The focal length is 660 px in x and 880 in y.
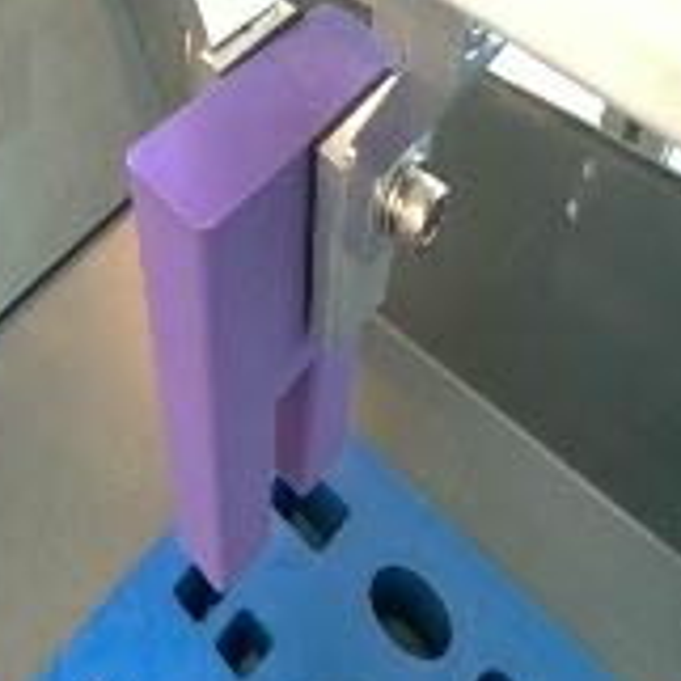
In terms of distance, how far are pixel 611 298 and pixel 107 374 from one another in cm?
33.2

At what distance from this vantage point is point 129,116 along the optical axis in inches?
22.09

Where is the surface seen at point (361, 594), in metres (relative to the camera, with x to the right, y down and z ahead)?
(0.011, 0.100, 0.342)

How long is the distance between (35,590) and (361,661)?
0.680ft

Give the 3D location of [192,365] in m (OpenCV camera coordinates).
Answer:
(-0.029, 0.004, 0.127)

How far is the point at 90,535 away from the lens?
15.91 inches

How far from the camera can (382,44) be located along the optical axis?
0.13 metres

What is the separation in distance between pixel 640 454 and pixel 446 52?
355 mm

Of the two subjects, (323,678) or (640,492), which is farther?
(640,492)

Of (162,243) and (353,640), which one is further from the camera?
(353,640)

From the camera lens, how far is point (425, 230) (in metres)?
0.12

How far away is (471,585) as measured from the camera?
34.8 cm

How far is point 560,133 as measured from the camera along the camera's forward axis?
1.230 ft

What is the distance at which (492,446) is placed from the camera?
0.45m

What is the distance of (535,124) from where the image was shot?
0.38 meters

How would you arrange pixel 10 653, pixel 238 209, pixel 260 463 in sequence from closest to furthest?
1. pixel 238 209
2. pixel 260 463
3. pixel 10 653

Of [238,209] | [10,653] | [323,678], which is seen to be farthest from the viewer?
[10,653]

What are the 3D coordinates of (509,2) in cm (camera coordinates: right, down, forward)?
(1.7, -2.6, 7.3)

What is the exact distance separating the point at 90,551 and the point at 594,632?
1.003 feet

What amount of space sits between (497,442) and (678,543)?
0.11 m

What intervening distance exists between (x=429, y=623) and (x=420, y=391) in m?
0.14

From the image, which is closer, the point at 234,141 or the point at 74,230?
the point at 234,141

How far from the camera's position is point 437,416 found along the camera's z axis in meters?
0.46
